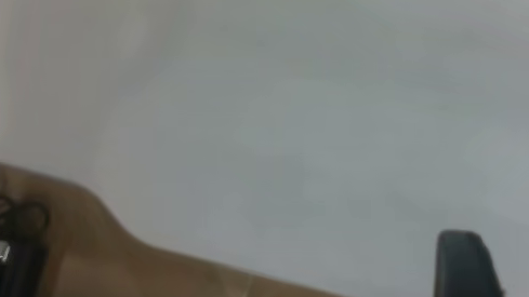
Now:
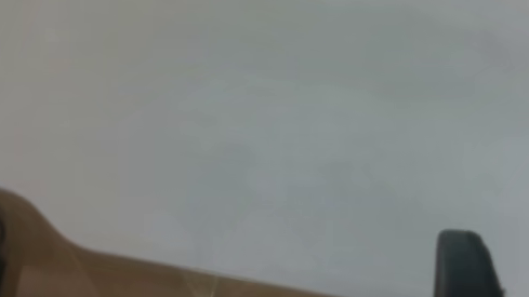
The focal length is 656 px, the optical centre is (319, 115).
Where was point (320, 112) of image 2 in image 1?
[376, 126]
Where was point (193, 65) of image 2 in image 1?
[254, 73]
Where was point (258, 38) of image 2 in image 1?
[318, 50]
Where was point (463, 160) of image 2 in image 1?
[518, 181]
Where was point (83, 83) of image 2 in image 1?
[149, 86]
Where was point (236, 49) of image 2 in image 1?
[296, 60]
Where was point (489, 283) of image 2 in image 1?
on the gripper
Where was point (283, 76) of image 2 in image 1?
[341, 88]
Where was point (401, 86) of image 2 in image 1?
[458, 105]
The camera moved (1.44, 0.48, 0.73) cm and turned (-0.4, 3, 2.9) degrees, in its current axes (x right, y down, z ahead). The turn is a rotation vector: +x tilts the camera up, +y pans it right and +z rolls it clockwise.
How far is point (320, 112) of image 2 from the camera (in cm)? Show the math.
Match in image 1: (376, 126)
Lens distortion: small
Without the rotation = (376, 126) rotated by (0.4, -3, -2.9) degrees = (342, 119)
Shift in x = 342 − 320 = 22 px
Pixels from centre = 342 − 319 = 23 px
Depth = (focal length × move right − pixels from centre × move ahead) / shift = (656 × 1.44 − 23 × 0.73) / 22 = (944.64 − 16.79) / 22 = 927.85 / 22 = 42.2 cm
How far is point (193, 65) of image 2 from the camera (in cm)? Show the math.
Match in image 1: (254, 73)
Lens distortion: small
Without the rotation = (254, 73) rotated by (0.4, -3, -2.9) degrees = (217, 72)
Shift in x = 217 − 193 = 24 px
Pixels from centre = 217 − 319 = -102 px
Depth = (focal length × move right − pixels from centre × move ahead) / shift = (656 × 1.44 − (-102) × 0.73) / 24 = (944.64 − (-74.46)) / 24 = 1019.1 / 24 = 42.5 cm
